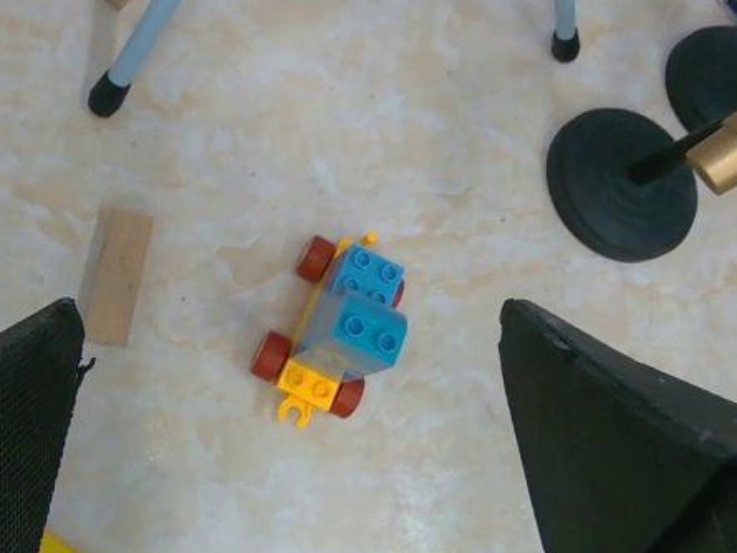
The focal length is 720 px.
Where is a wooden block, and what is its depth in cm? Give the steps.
Position in the image: (118, 275)
Endpoints: (103, 345), (131, 211)
Size in pixels = √((131 − 103)² + (345 − 211)²) = 137 px
Real size ≈ 7.7 cm
Distance = focal length × real size ÷ size in pixels = 720 × 7.7 ÷ 137 = 40.5 cm
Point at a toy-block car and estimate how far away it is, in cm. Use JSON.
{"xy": [338, 328], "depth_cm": 31.2}
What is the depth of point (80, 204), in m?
0.418
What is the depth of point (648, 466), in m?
0.087
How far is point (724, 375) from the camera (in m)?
0.483
